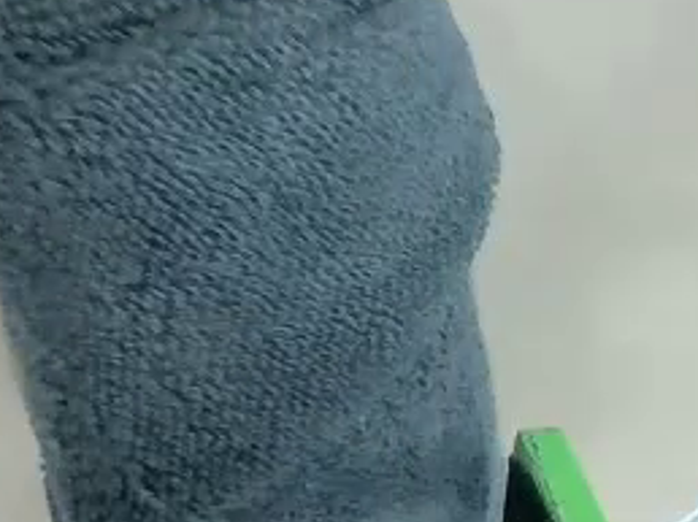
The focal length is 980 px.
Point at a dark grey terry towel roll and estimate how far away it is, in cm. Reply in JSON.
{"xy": [223, 136], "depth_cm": 10.8}
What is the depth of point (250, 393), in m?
0.115
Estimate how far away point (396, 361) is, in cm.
12.2
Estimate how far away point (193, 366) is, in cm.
11.4
